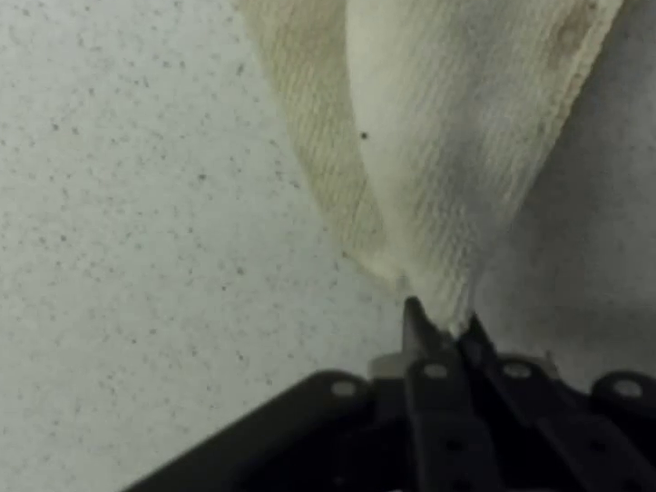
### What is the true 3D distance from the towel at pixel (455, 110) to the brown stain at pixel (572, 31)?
1.4 inches

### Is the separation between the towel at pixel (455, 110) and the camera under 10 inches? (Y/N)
Y

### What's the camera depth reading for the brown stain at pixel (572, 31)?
6.2 inches

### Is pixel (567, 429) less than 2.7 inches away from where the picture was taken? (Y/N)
N

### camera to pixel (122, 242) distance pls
9.0 inches

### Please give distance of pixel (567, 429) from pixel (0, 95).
7.7 inches

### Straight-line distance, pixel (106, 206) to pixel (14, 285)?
2.0 inches

